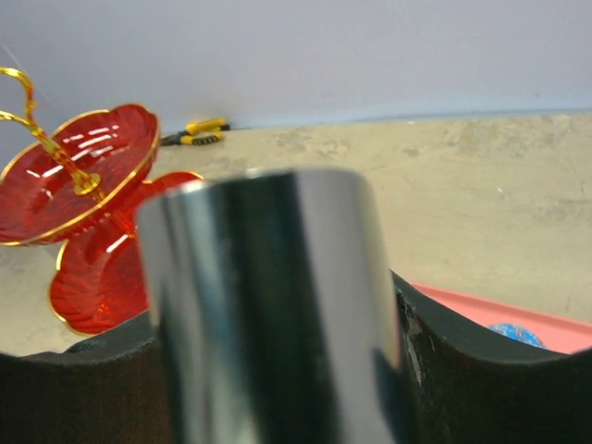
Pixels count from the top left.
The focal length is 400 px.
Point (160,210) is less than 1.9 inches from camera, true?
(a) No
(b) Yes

(a) No

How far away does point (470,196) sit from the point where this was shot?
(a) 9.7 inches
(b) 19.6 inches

(b) 19.6 inches

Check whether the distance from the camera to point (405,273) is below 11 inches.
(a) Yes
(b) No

(b) No

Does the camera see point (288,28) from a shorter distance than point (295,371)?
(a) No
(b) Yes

(a) No

